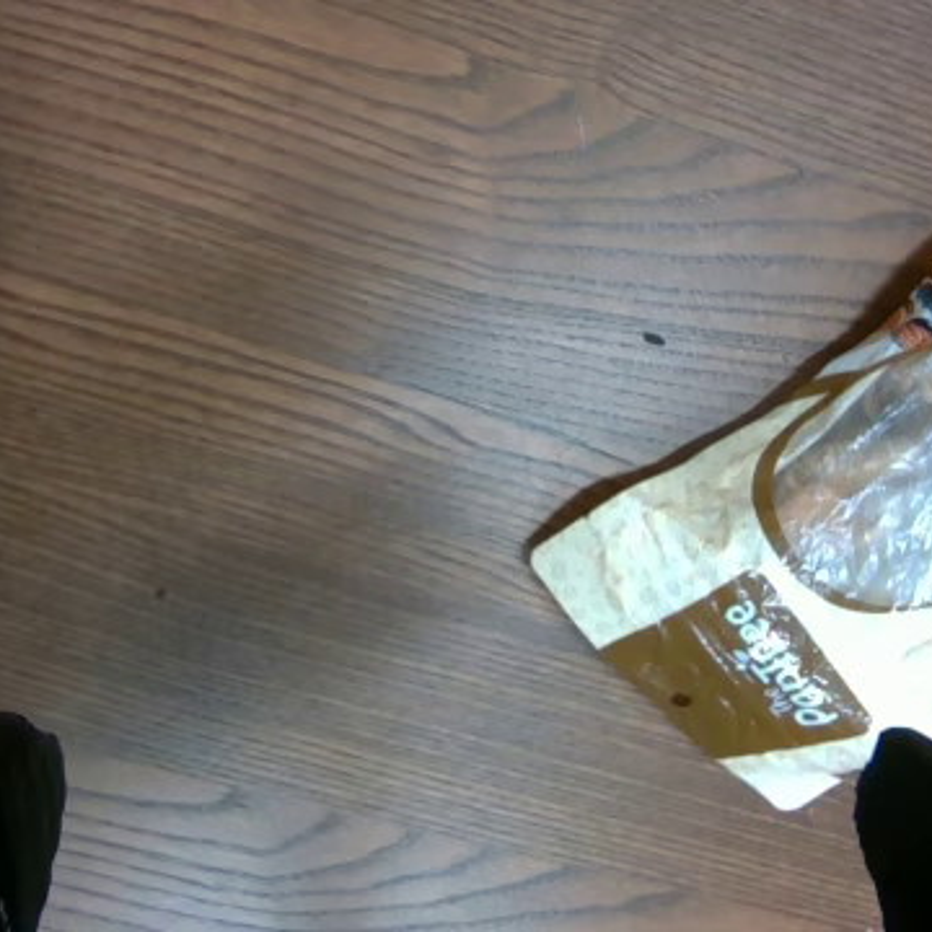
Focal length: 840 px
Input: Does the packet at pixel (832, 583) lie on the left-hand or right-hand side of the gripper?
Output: Right for the packet at pixel (832, 583).
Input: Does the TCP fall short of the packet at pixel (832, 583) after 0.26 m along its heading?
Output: No.
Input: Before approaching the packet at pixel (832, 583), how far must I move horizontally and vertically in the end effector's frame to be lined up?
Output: You'd move 0.126 m to the right and 0.085 m down.
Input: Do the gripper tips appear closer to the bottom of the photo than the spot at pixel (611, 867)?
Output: No.
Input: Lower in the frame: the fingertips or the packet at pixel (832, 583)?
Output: The fingertips are lower in the frame.
